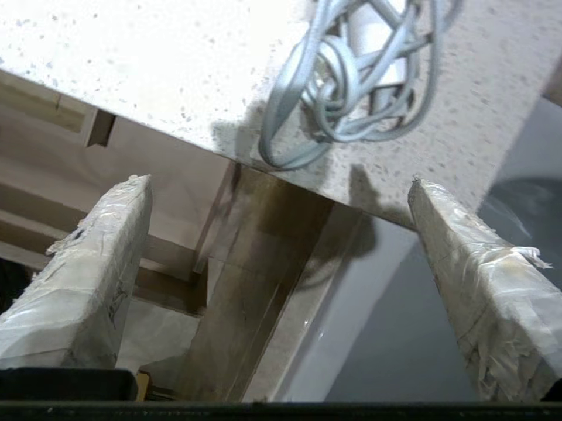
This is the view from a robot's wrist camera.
**Question:** what depth is point (491,147) at
Report lengths in mm. Tell me briefly.
**Answer:** Roughly 247 mm.

**Question:** How much is the distance from point (16,20) to point (151,323) (mm)? Tell me briefly.
**Answer:** Straight line: 1042 mm.

**Question:** How far does the camera sit from point (218,124) (mm)? Tell me briefly.
**Answer:** Roughly 216 mm.

**Question:** Which has the lower depth value, point (357,19) or point (151,323)? Answer in a sentence.
**Answer:** It looks like point (357,19) is nearer.

**Question:** Would you say point (16,20) or point (6,129) is farther from the camera? Tell me briefly.
**Answer:** Point (6,129), I'd say.

